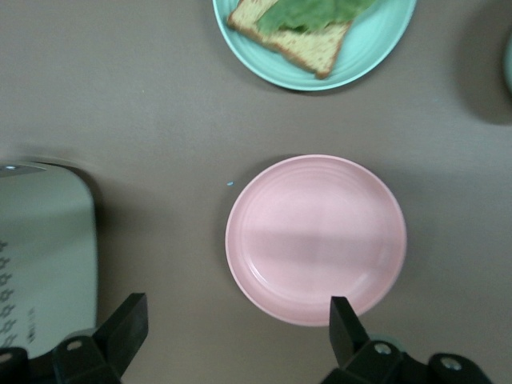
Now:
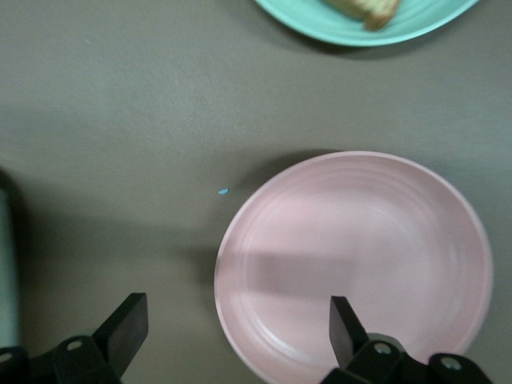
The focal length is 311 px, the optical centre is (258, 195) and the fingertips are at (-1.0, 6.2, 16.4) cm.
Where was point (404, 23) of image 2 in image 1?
[339, 74]
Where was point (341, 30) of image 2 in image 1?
[300, 79]
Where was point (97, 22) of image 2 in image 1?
[148, 78]
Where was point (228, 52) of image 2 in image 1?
[231, 94]
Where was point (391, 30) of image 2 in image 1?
[332, 78]
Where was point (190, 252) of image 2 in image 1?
[209, 225]
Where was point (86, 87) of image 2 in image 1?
[141, 119]
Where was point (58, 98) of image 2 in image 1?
[123, 126]
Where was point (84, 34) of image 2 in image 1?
[140, 87]
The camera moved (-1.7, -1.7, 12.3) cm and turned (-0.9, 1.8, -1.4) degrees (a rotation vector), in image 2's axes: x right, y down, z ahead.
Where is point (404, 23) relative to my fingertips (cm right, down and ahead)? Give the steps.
Same point in image 1: (339, 74)
Lens distortion: small
Corrected for the turn = (339, 74) rotated by (0.9, -1.8, 1.4) degrees = (332, 71)
Parallax in x = 332 - 404 = -72 px
Pixels from centre = 332 - 258 = 74 px
Depth = (focal length * move right - pixels from centre * move ahead) / parallax = (311 * (-1.7) - 74 * 12.3) / (-72) = (-528.7 - 910.2) / (-72) = -1438.9 / (-72) = 20.0 cm
Right of the camera ≈ 9.5 cm
Down from the camera ≈ -11.2 cm
Offset = (right, down, depth) - fingertips = (9.5, -11.2, 20.0) - (-1.0, 6.2, 16.4) = (10.5, -17.4, 3.6) cm
Would the fingertips close on that exact spot? no
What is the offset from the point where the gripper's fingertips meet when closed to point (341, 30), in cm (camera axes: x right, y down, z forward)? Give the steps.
Same point in image 1: (300, 79)
Lens distortion: small
Corrected for the turn = (300, 79) rotated by (0.9, -1.8, 1.4) degrees = (293, 75)
Parallax in x = 293 - 341 = -48 px
Pixels from centre = 293 - 258 = 35 px
Depth = (focal length * move right - pixels from centre * move ahead) / parallax = (311 * (-1.7) - 35 * 12.3) / (-48) = (-528.7 - 430.5) / (-48) = -959.2 / (-48) = 20.0 cm
Right of the camera = (x - centre x) * depth / focal length = (341 - 258) * 20.0 / 311 = 5.3 cm
Down from the camera = (y - centre y) * depth / focal length = (30 - 195) * 20.0 / 311 = -10.6 cm
Offset = (right, down, depth) - fingertips = (5.3, -10.6, 20.0) - (-1.0, 6.2, 16.4) = (6.3, -16.8, 3.6) cm
Would the fingertips close on that exact spot? no
